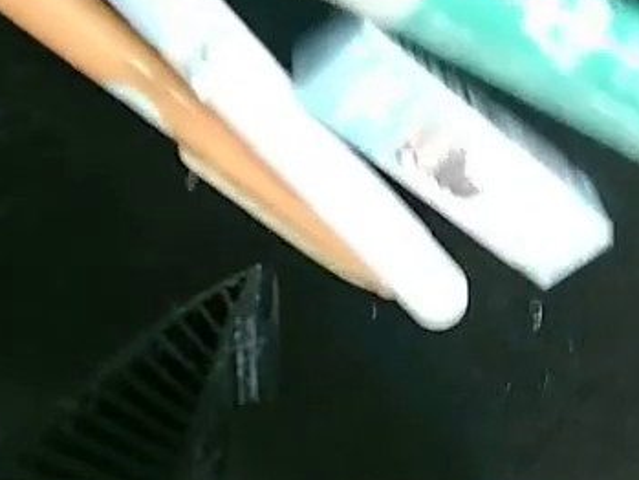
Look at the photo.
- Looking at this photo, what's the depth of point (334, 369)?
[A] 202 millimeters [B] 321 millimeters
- A
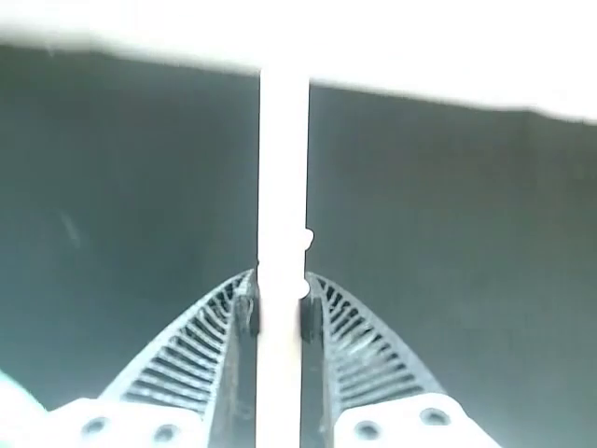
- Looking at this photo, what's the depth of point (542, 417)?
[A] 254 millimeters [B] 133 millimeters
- A
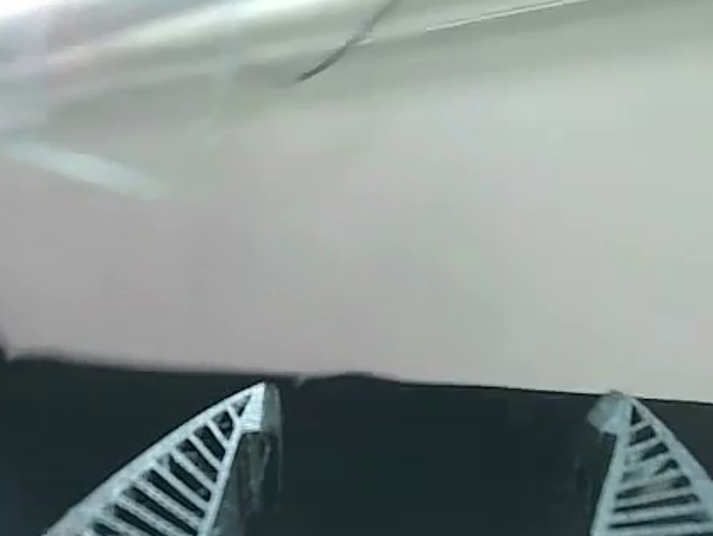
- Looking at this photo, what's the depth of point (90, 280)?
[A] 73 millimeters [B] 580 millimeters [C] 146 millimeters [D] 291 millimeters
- B
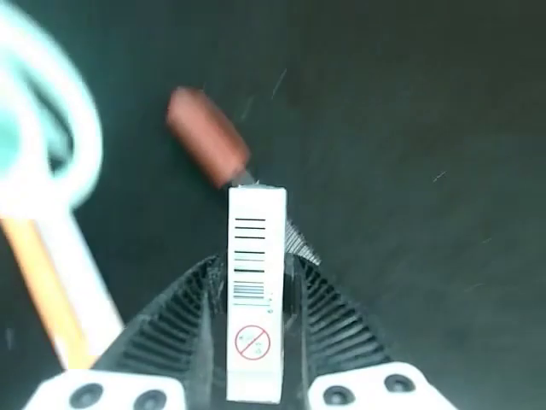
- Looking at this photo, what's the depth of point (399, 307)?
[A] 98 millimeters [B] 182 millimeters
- B
